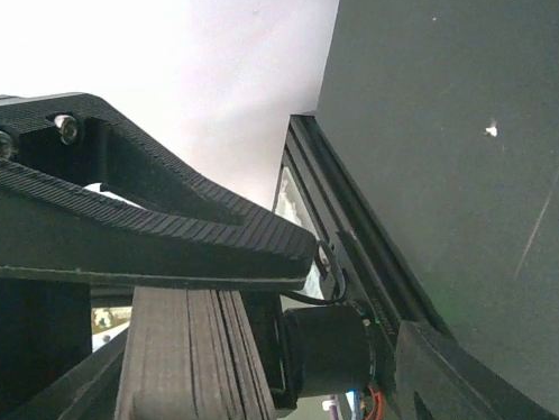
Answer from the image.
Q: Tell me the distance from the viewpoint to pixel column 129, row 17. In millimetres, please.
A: It's 446 mm away.
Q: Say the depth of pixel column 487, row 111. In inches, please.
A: About 8.9 in.
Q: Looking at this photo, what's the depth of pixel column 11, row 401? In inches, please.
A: I'd estimate 4.3 in.
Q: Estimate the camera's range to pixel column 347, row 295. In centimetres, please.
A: It's 36.7 cm away.
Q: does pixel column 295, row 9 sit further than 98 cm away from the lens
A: no
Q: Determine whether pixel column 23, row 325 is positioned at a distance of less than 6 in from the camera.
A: yes
